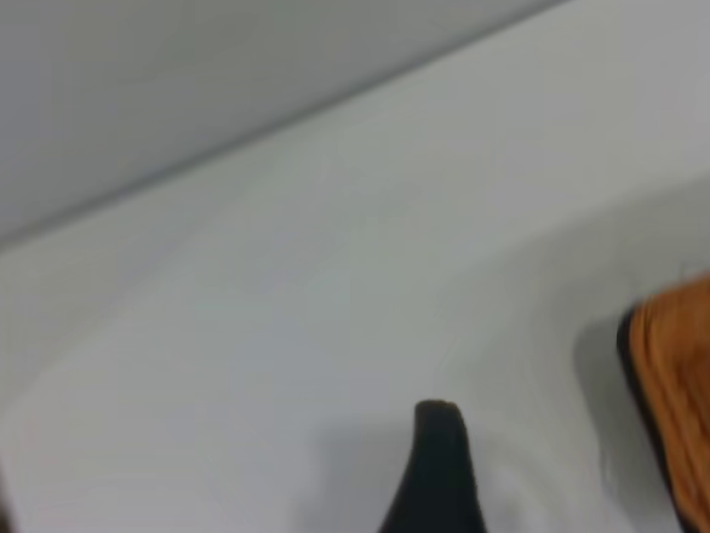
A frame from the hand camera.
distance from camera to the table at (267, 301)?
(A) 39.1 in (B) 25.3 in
(B)
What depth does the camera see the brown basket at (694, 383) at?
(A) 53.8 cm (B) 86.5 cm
(A)
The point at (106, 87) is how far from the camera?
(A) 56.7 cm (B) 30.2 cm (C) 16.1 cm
(A)
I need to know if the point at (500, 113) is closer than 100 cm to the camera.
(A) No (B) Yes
(B)
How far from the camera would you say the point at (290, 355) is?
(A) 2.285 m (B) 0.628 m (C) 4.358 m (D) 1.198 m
(B)
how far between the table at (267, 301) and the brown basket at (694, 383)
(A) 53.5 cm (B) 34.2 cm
(B)
